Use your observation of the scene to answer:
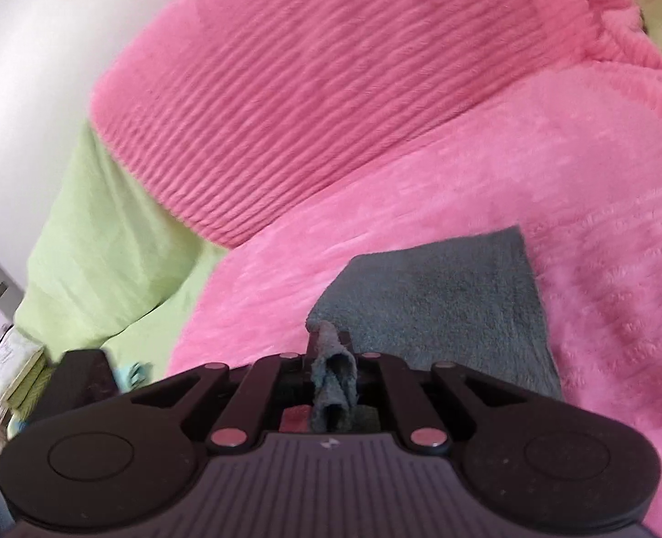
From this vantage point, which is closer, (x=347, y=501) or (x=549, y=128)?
(x=347, y=501)

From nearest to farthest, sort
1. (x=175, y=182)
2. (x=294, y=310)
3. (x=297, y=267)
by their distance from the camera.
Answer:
(x=294, y=310)
(x=297, y=267)
(x=175, y=182)

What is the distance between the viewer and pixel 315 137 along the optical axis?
448mm

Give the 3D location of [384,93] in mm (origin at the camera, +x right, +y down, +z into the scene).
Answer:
(71, -227, 400)

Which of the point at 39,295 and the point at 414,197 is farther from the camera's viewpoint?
the point at 39,295

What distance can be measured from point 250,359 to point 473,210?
0.831ft

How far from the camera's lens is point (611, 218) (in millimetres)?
169

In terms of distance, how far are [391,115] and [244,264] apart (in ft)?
1.019

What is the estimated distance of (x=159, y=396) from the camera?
2.79 inches

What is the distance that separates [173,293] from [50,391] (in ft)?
2.194

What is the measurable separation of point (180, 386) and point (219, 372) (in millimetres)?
12

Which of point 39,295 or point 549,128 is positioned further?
point 39,295

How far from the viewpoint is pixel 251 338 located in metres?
0.354

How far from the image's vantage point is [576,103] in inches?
10.50

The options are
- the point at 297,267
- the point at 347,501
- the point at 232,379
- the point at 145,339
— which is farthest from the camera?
the point at 145,339

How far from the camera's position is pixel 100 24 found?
1.821 feet

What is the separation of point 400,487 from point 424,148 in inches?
16.78

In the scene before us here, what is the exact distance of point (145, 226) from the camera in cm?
63.6

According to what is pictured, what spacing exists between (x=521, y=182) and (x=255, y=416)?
0.926ft

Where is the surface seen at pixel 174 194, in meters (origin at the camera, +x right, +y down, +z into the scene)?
(-0.275, -0.130, 0.547)

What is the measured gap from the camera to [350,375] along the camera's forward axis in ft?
0.300

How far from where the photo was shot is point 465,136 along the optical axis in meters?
0.368

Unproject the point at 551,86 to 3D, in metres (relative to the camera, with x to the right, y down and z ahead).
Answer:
(0.279, -0.225, 0.316)
